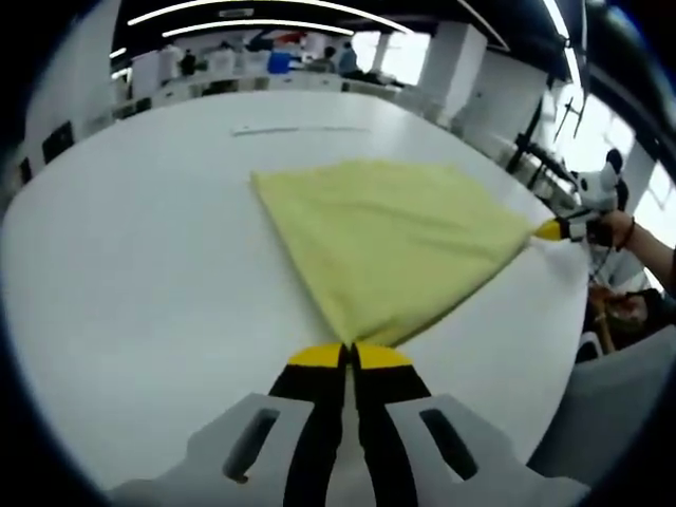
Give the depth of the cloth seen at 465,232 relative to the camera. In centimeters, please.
22.7

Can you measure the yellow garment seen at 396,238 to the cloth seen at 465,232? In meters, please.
0.093

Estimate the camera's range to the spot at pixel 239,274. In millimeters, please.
148

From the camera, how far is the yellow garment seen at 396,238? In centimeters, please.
19.8

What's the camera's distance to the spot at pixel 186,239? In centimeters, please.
15.7

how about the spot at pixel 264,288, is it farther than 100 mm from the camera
yes

